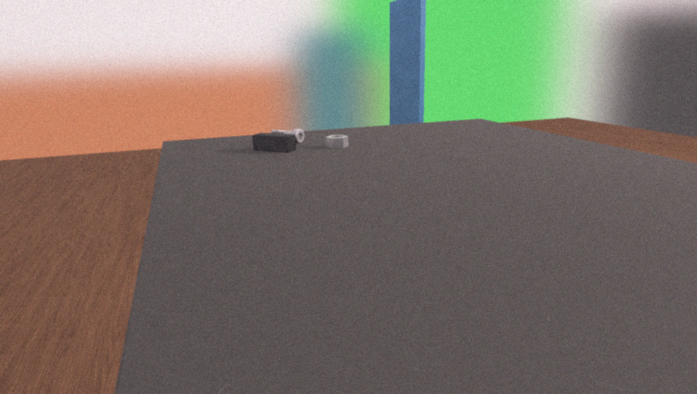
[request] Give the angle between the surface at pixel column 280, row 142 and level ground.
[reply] ~90°.
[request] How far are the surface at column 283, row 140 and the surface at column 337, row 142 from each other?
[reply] ~3.4 inches.
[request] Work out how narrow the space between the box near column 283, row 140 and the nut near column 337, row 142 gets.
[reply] ~2.0 inches.
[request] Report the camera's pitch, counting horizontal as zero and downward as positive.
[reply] ~16°.
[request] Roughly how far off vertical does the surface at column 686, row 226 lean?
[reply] ~90°.
